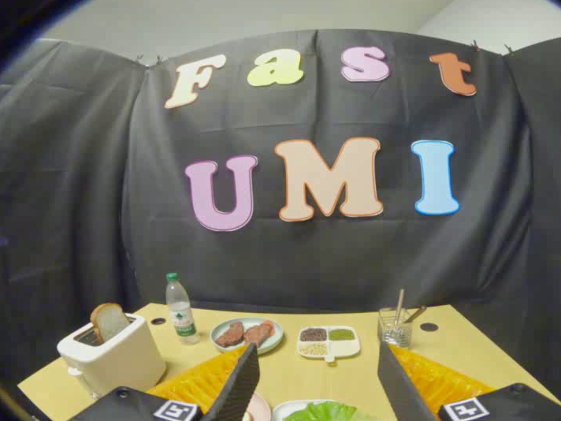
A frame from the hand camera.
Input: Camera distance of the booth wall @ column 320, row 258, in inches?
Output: 36.4 inches
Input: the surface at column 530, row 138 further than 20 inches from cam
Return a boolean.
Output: true
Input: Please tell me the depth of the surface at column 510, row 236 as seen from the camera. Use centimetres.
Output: 69.9 centimetres
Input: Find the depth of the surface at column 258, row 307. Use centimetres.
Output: 99.3 centimetres
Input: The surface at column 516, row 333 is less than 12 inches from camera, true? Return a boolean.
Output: false
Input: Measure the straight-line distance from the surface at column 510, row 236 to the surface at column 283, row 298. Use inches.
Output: 37.8 inches
